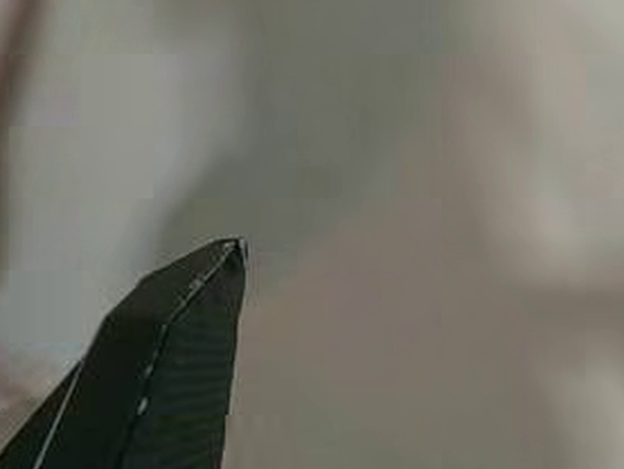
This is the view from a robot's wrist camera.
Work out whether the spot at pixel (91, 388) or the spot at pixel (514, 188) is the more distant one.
The spot at pixel (514, 188) is further.

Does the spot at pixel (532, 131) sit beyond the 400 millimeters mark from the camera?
no

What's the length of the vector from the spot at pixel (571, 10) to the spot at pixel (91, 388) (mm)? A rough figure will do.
Roughly 123 millimeters in a straight line.

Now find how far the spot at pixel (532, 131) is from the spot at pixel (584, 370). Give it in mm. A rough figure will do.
The distance is about 46 millimeters.

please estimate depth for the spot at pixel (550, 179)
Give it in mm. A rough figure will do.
169 millimeters or so.

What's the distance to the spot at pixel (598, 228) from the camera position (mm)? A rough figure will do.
It's about 165 millimeters away.

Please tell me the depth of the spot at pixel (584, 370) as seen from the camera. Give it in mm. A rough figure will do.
Depth: 166 millimeters.

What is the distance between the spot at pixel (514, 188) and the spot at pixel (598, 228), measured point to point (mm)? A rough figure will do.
They're about 18 millimeters apart.

